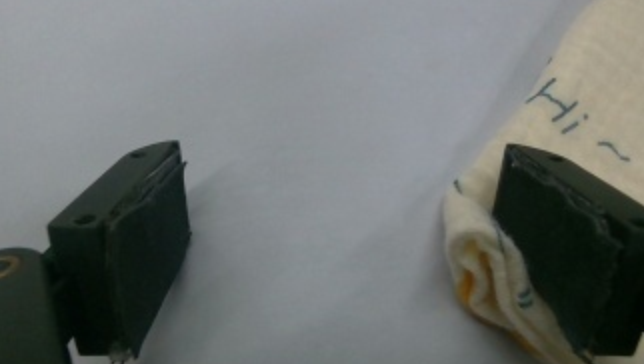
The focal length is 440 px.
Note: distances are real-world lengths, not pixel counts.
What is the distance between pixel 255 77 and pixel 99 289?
0.079 meters

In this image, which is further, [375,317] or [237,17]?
[237,17]

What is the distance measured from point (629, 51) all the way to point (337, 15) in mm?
85

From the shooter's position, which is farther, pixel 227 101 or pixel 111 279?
pixel 227 101

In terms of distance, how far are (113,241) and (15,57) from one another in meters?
0.095

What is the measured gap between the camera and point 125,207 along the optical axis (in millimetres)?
68

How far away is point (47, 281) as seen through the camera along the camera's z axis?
59 mm

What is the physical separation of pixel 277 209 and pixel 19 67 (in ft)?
0.283

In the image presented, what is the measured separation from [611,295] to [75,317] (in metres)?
0.081

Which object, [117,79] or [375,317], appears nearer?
[375,317]

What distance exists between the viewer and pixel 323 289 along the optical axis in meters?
0.099

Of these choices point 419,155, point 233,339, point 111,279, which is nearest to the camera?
point 111,279

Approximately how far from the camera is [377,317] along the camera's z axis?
98mm

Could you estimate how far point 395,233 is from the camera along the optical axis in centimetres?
10.7

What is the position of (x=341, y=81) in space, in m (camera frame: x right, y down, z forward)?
(0.005, -0.029, 0.126)

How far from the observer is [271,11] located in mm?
136

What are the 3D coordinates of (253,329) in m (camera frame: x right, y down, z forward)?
(-0.015, 0.032, 0.095)

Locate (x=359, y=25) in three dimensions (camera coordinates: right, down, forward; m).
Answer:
(0.011, -0.049, 0.136)

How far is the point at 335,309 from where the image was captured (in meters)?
0.098

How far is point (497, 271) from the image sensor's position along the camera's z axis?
0.087 meters

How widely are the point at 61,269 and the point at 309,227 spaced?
5.6 centimetres

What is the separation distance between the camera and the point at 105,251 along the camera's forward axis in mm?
62

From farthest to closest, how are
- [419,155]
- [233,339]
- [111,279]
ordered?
[419,155] > [233,339] > [111,279]
